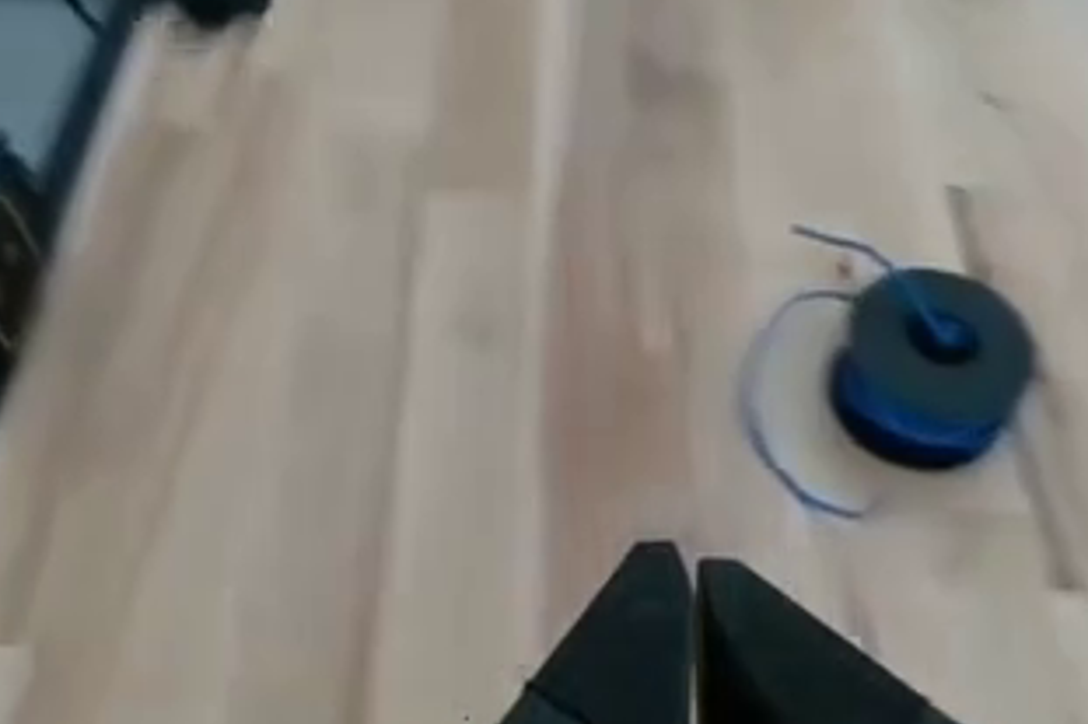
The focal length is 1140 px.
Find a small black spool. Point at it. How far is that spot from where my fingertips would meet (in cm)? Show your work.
Where the fingertips would meet: at (696, 599), depth: about 10.9 cm
Small black spool: at (925, 368), depth: about 39.1 cm
Ahead = object depth - fingertip depth = 39.1 - 10.9 = 28.2 cm
Right of the fingertips: about 10.7 cm
Down from the fingertips: about -3.2 cm
Straight-line distance = sqrt(ahead^2 + right^2 + down^2) = sqrt(28.2^2 + 10.7^2 + (-3.2)^2) = 30.3 cm
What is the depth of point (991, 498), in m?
0.400
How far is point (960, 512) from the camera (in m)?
0.395
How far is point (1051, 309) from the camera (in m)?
0.455
